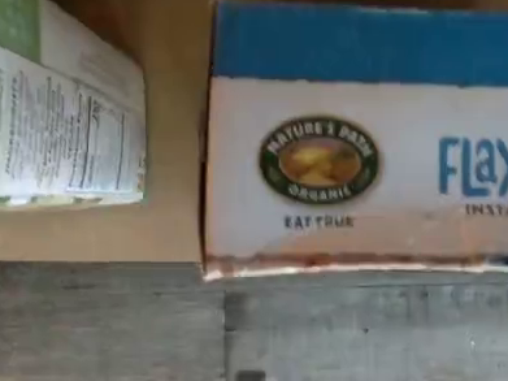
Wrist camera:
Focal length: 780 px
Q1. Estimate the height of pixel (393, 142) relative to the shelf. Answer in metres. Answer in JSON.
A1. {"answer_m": 0.197}

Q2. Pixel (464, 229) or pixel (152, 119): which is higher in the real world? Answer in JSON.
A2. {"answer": "pixel (464, 229)"}

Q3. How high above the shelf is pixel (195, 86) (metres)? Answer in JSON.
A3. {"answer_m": 0.000}

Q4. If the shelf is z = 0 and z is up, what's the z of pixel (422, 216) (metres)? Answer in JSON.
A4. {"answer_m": 0.197}

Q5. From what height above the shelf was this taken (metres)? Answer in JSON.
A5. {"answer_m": 0.386}

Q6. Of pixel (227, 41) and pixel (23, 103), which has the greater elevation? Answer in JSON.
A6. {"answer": "pixel (227, 41)"}

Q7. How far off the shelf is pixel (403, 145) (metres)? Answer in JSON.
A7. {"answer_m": 0.196}

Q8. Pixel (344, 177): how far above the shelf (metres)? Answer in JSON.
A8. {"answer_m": 0.197}

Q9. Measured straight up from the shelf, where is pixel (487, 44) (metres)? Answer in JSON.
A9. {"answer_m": 0.197}

